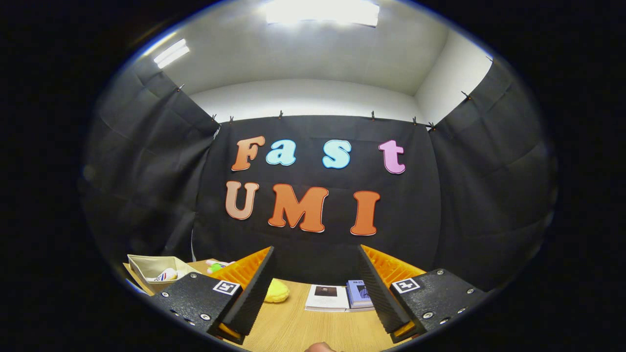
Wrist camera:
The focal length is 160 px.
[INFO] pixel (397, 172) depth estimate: 1.051 m
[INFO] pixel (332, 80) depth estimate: 2.297 m
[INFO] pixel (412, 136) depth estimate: 1.171 m
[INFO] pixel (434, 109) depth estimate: 1.720 m
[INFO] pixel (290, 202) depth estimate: 1.032 m
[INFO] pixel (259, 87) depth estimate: 2.247 m
